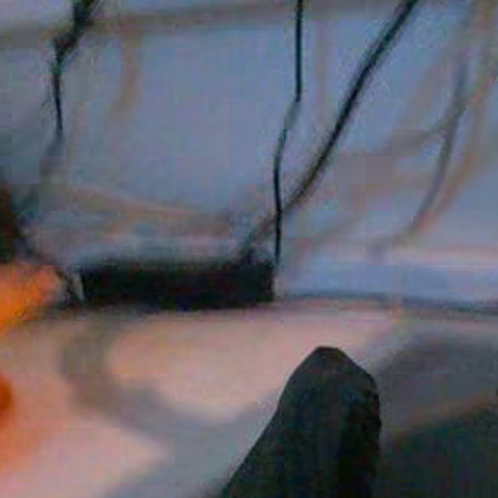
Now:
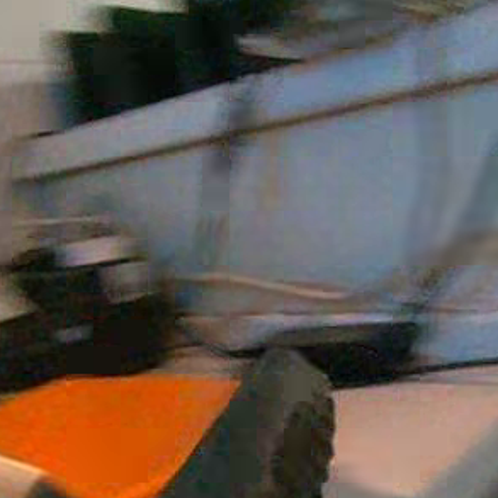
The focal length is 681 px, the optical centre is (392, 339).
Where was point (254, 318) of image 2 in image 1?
[102, 235]
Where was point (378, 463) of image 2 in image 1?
[204, 388]
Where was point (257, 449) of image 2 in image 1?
on the gripper
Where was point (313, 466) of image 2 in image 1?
on the gripper
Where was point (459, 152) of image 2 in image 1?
[330, 70]
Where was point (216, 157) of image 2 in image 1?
[67, 49]
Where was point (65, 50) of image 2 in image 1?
out of view
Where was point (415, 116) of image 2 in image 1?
[287, 26]
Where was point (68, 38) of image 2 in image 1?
out of view
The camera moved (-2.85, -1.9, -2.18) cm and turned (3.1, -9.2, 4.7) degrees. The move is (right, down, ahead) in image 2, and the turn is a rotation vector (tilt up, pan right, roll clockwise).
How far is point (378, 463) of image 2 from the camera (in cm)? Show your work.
In image 1: (204, 388)
Lens distortion: small
Without the rotation = (204, 388) rotated by (-3.1, 9.2, -4.7) degrees = (323, 434)
Parallax in x = 323 - 378 = -55 px
Pixels from centre = 323 - 392 = -69 px
Depth = (focal length * move right - pixels from centre * move ahead) / parallax = (681 * (-2.85) - (-69) * (-2.18)) / (-55) = (-1940.85 - 150.42) / (-55) = -2091.27 / (-55) = 38.0 cm
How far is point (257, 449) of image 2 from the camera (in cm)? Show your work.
In image 1: it moves with the camera, so can't triangulate
Depth by eye ~ 7.3 cm
